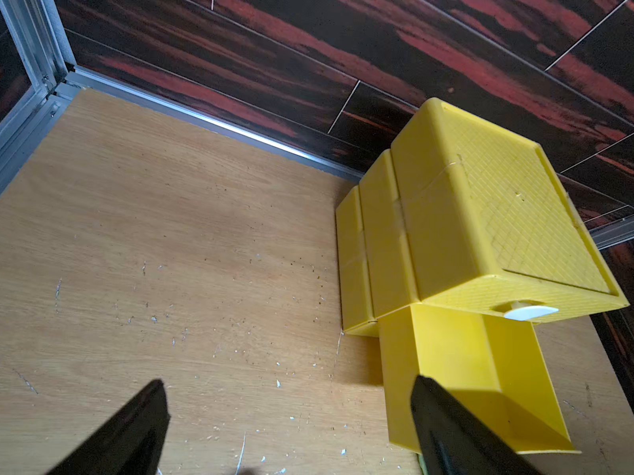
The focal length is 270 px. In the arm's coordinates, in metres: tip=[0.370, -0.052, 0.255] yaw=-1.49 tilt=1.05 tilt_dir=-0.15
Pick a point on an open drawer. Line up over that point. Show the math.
Open drawer: at (473, 370)
Where the gripper would land: (206, 404)
Error right in the picture ≈ 0.318 m
Error up in the picture ≈ 0.033 m
Picture right, in the arm's axes = (cos(yaw), sin(yaw)) = (cos(-1.49), sin(-1.49)) = (0.081, -0.997)
Picture up, in the arm's axes = (-sin(yaw), cos(yaw)) = (0.997, 0.081)
Move = error right * picture right + error up * picture up = 0.318 * (0.081, -0.997) + 0.033 * (0.997, 0.081) = (0.059, -0.314) m
Target = tip + move = (0.370, -0.052) + (0.059, -0.314) = (0.429, -0.366) m
Distance to move = sqrt(0.059^2 + (-0.314)^2) = 0.319 m
Lined up before the move (within 0.02 m)? 0.319 >= 0.02, so no
